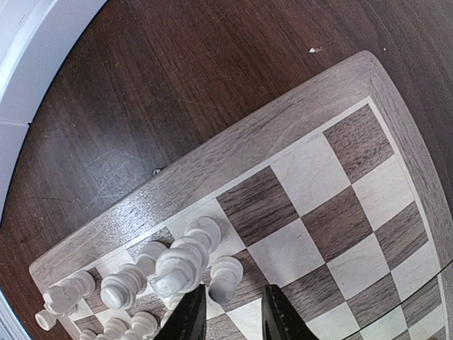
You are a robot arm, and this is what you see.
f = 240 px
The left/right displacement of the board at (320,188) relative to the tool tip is 4 cm right.
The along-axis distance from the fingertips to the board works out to 3 cm.
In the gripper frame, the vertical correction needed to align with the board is 3 cm up.
